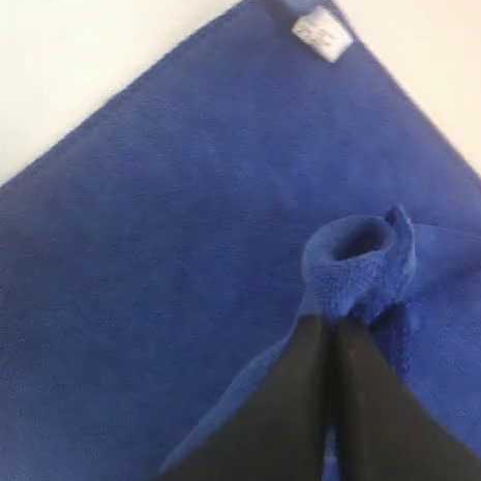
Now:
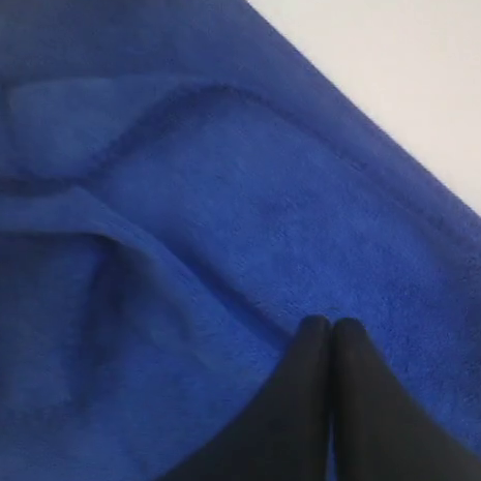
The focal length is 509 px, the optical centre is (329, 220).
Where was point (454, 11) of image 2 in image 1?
out of view
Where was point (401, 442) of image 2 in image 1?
on the gripper
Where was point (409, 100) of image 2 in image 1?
out of view
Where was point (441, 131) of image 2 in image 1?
out of view
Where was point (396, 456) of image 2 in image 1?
on the gripper
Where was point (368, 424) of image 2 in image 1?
on the gripper
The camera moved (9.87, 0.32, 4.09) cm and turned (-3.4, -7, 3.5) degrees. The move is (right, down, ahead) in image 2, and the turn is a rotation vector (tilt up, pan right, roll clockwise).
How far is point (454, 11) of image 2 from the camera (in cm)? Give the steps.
In image 1: out of view, so can't triangulate
Depth ≈ 21.4 cm
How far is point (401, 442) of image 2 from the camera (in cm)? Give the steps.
In image 1: it moves with the camera, so can't triangulate
Depth ≈ 7.0 cm
